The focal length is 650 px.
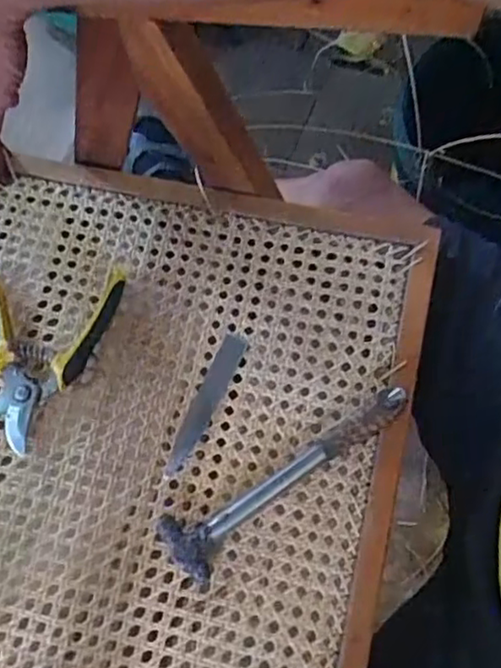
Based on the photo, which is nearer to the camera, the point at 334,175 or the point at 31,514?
the point at 31,514

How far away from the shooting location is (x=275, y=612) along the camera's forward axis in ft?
1.687

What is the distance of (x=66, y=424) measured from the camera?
0.570m

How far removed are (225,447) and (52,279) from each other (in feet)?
0.763

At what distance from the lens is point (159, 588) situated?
0.524 m

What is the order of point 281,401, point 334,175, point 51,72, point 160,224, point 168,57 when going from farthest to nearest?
point 51,72 → point 334,175 → point 160,224 → point 281,401 → point 168,57

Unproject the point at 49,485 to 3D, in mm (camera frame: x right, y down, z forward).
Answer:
(-173, 131, 552)

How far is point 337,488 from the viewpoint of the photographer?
1.785 ft

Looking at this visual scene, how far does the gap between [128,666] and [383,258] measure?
41.2 centimetres

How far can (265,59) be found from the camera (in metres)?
1.022

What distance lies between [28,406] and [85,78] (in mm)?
281

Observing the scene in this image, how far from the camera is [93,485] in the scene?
551mm

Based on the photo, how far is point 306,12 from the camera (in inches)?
15.38

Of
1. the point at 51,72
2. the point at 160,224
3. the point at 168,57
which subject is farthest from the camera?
the point at 51,72

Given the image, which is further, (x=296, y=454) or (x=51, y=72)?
(x=51, y=72)

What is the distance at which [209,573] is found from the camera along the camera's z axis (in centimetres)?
52.1

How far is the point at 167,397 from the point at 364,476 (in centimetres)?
18.5

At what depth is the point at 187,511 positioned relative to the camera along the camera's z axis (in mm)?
542

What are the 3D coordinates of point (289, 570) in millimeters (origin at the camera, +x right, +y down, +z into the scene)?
(32, 195, 524)

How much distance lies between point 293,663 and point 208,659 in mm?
68

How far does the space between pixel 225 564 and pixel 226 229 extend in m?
0.306

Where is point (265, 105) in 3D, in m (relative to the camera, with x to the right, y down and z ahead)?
(0.027, -0.410, 1.175)

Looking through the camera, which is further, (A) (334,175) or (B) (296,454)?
(A) (334,175)
